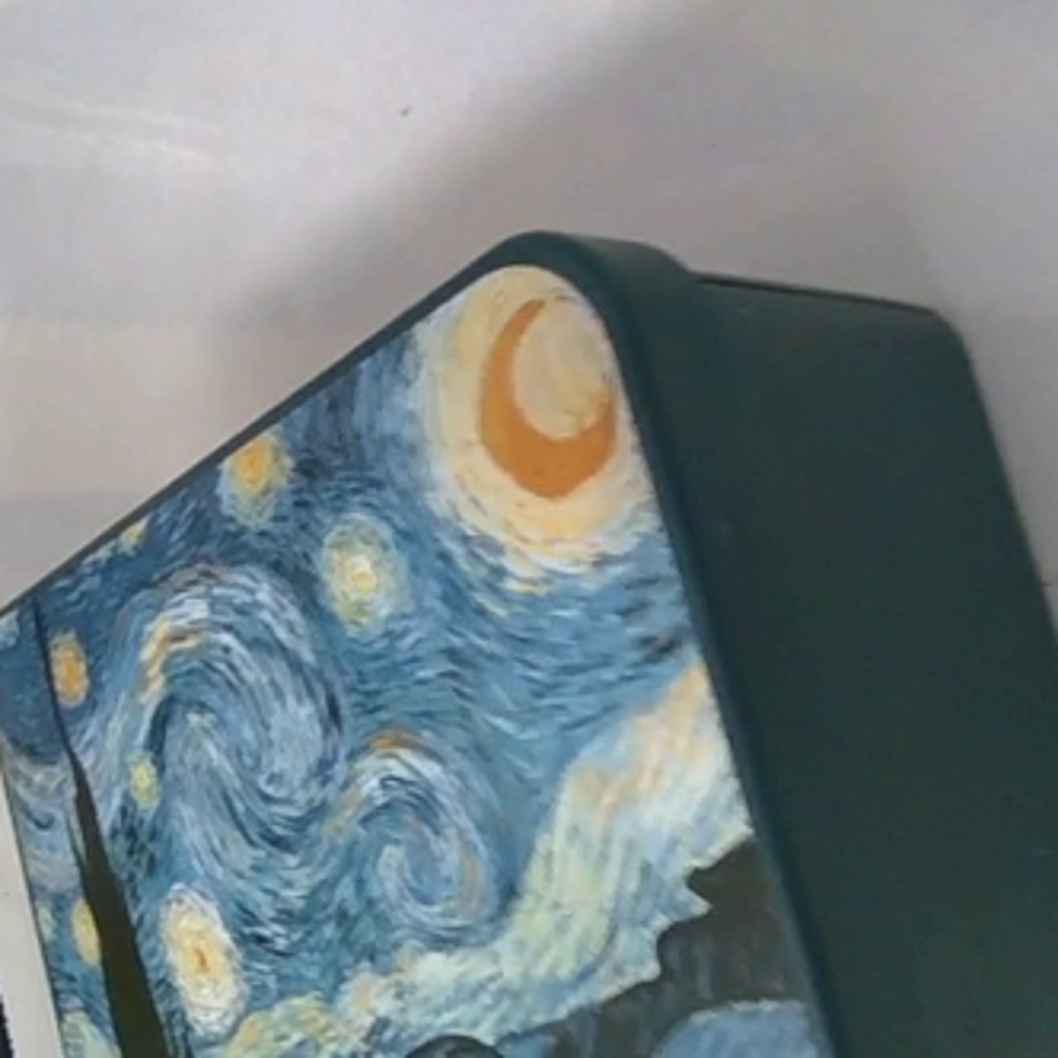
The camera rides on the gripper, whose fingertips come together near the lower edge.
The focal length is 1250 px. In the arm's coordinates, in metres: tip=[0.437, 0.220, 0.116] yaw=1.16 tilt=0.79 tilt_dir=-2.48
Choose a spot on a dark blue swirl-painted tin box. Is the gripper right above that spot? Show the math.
Dark blue swirl-painted tin box: at (587, 913)
Where the gripper would land: (822, 928)
Gap right in the picture ≈ -0.025 m
Gap up in the picture ≈ -0.003 m
Picture right, in the arm's axes = (cos(yaw), sin(yaw)) = (cos(1.16), sin(1.16)) = (0.399, 0.917)
Picture up, in the arm's axes = (-sin(yaw), cos(yaw)) = (-0.917, 0.399)
Move = gap right × picture right + gap up × picture up = -0.025 × (0.399, 0.917) + (-0.003) × (-0.917, 0.399) = (-0.007, -0.024) m
Target = tip + move = (0.437, 0.220) + (-0.007, -0.024) = (0.430, 0.196) m
Length of the move = √((-0.007)² + (-0.024)²) = 0.025 m
Lined up (within 0.02 m)? 0.025 ≥ 0.02, so no
